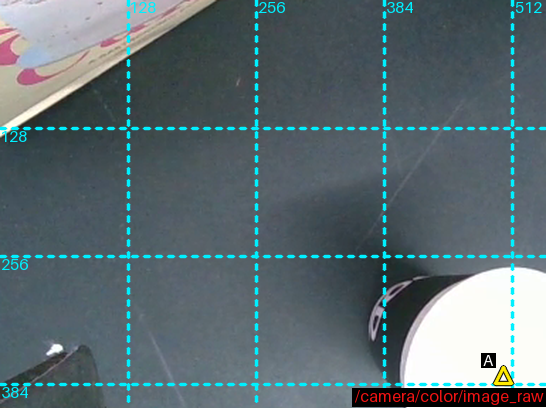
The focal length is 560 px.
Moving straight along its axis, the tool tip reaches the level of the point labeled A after 10 cm.
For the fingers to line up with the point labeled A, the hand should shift 6 cm right.
